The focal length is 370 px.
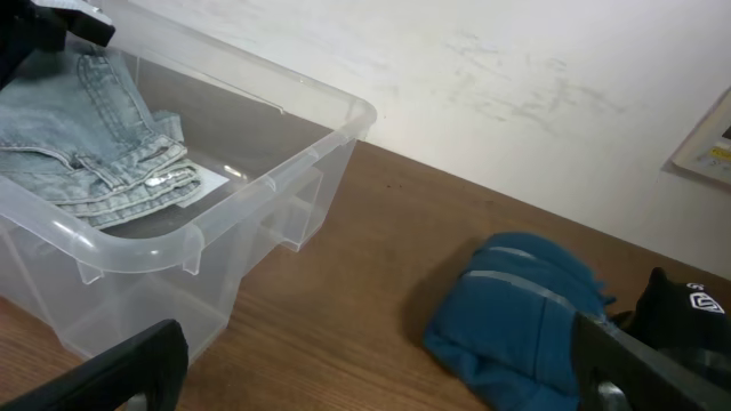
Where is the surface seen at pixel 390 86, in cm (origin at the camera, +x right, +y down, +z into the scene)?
(4.4, -18.6, 58.4)

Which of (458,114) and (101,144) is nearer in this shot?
(101,144)

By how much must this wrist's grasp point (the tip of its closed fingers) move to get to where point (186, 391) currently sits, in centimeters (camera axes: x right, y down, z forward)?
(-10.8, 8.1, 13.3)

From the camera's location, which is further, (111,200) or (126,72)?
(126,72)

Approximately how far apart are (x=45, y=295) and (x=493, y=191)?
580 millimetres

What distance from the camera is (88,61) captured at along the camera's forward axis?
36.7cm

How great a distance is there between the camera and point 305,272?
34.2 centimetres

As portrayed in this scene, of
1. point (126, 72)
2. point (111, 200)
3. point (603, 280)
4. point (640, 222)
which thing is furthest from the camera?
point (640, 222)

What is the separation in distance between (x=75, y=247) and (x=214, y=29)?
1.876ft

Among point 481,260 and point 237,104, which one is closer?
point 481,260

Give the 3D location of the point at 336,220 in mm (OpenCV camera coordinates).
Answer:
(-29, 19, 422)

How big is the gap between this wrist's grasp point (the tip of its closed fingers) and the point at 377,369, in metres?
0.206

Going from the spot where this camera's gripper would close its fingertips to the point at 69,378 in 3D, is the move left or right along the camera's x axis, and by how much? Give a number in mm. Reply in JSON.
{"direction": "left", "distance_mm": 49}

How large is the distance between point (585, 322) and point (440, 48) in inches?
20.93

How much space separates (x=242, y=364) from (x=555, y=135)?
53.6 centimetres

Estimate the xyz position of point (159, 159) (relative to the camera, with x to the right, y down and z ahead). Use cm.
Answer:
(-19.2, -4.2, 34.8)

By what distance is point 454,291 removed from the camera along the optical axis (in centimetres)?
31.1

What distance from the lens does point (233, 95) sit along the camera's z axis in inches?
15.21

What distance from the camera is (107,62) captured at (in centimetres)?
38.2

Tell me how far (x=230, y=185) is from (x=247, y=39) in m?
0.313

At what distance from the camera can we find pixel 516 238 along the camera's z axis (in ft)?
1.295

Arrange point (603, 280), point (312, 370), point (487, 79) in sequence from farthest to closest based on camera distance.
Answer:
1. point (487, 79)
2. point (603, 280)
3. point (312, 370)

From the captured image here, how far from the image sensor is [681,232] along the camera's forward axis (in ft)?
1.945

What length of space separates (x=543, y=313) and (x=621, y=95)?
41.5 centimetres

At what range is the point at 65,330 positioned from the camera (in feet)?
0.698

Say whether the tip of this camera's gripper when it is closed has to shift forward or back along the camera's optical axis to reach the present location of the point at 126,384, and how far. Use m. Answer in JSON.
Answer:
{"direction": "back", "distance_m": 0.025}

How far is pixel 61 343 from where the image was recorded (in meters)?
0.227
